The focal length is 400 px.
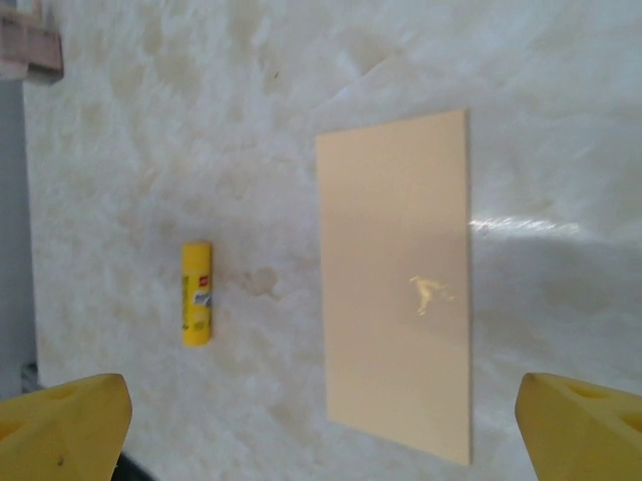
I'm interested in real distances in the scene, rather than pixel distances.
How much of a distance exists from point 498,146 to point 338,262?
131mm

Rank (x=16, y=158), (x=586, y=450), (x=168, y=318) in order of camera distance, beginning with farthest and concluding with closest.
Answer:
(x=16, y=158) > (x=168, y=318) > (x=586, y=450)

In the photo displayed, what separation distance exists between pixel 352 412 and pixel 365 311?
8.1 centimetres

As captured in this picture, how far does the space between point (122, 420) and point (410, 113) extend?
22.7 cm

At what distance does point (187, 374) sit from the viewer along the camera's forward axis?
0.42 metres

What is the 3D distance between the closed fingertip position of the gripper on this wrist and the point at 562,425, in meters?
0.05

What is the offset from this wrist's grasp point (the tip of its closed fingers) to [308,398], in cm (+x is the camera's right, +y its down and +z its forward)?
(-1.1, 9.0, 22.8)

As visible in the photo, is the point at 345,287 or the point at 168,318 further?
the point at 168,318

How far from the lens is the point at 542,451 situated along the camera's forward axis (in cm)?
8.5

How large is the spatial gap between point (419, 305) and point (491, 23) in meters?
0.17

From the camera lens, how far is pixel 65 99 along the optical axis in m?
0.52

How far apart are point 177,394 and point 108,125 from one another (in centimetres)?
32.1

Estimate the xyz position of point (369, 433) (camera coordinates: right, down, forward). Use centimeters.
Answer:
(3.6, 13.9, 29.0)

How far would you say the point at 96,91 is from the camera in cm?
47.2

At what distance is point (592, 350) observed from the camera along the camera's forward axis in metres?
0.20

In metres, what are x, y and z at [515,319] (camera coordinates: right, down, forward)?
(0.111, 0.043, 0.225)

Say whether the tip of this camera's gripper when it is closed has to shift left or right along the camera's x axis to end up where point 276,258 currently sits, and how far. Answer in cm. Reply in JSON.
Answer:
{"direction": "left", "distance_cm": 3.8}

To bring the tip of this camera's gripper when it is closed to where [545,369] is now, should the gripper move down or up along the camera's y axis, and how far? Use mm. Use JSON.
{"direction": "down", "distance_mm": 34}

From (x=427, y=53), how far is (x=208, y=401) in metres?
0.37

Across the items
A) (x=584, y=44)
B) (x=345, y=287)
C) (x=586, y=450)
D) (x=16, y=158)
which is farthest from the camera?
(x=16, y=158)

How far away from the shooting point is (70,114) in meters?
0.52

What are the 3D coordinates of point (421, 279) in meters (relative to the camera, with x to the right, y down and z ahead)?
(0.065, 0.022, 0.254)

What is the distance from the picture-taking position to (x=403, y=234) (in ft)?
0.85

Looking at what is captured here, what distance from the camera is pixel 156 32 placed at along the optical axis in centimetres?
39.4

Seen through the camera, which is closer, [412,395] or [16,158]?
[412,395]

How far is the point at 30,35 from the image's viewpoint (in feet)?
1.58

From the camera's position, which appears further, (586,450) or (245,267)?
(245,267)
